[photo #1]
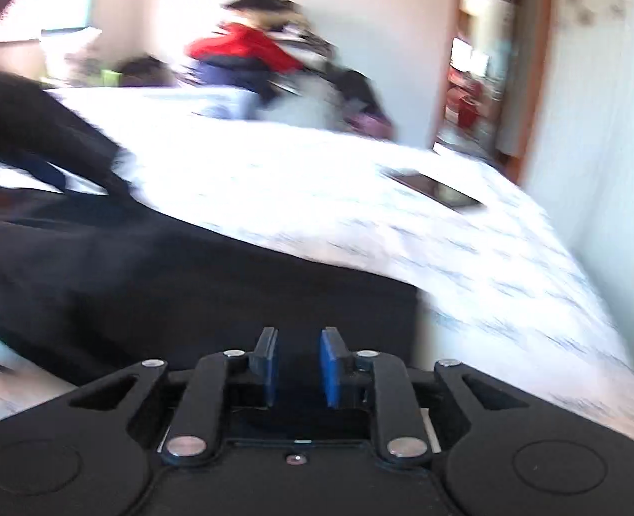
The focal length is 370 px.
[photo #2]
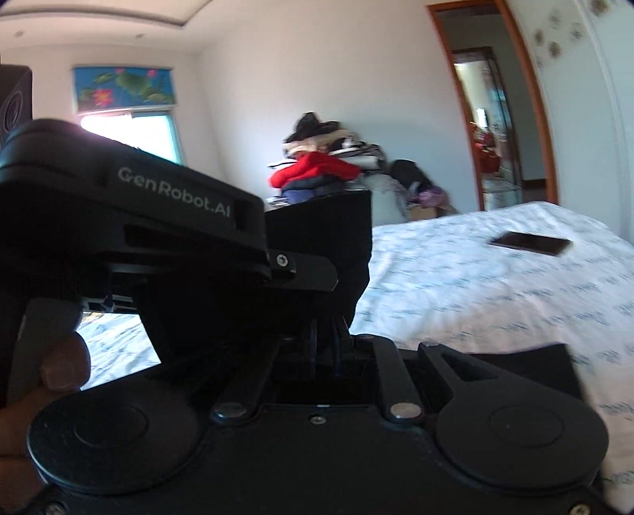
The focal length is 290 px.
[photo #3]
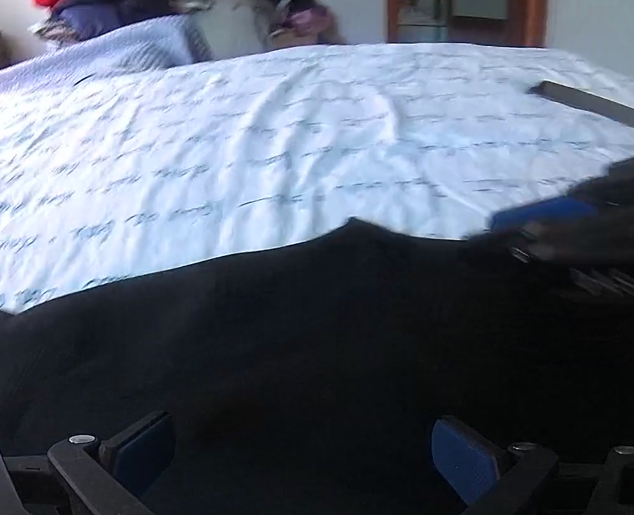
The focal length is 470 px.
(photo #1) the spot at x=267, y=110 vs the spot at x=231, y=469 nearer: spot at x=231, y=469
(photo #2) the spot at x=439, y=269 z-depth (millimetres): 458
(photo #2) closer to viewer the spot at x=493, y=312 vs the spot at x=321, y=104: spot at x=493, y=312
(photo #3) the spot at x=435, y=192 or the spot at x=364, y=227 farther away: spot at x=435, y=192
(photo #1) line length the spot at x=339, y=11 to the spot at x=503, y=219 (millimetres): 2321
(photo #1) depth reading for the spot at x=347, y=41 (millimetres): 2258
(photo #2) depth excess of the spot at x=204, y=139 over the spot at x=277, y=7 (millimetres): 707
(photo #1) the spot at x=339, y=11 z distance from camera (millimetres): 2166
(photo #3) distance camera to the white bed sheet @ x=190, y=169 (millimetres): 363
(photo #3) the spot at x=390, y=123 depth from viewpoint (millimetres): 411
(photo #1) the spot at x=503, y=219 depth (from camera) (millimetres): 521
